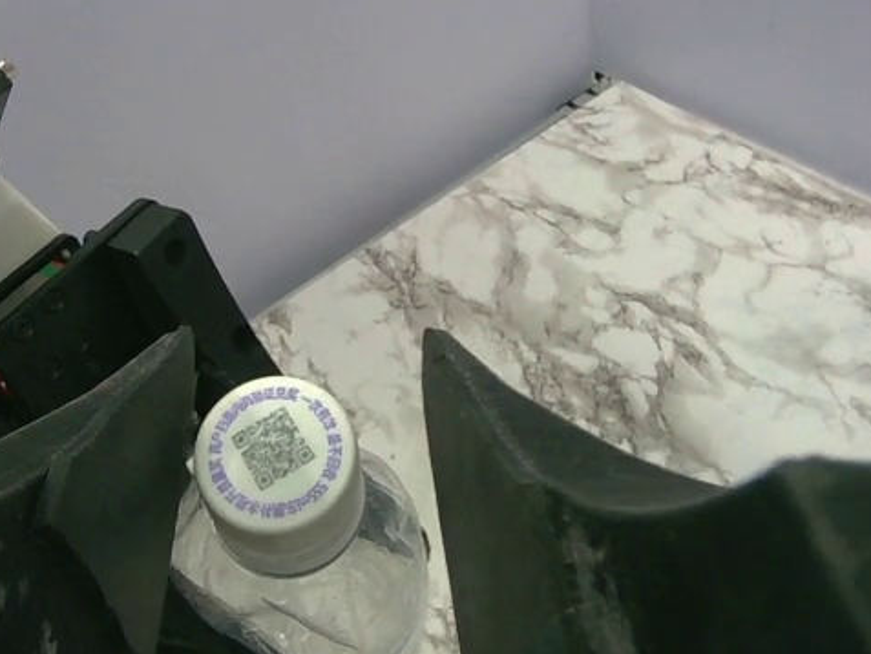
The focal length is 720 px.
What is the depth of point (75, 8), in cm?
53.6
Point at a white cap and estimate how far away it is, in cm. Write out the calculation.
Pixel: (278, 459)
Opposite edges: (250, 382), (312, 569)
Size in pixels = √((312 - 250)² + (569 - 382)²) = 197 px
Actual size ≈ 3.6 cm
Depth = focal length · actual size / size in pixels = 720 · 3.6 / 197 = 13.2 cm
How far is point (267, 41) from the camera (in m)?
0.630
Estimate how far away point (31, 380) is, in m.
0.175
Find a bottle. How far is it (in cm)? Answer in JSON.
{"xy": [298, 558], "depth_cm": 12.7}
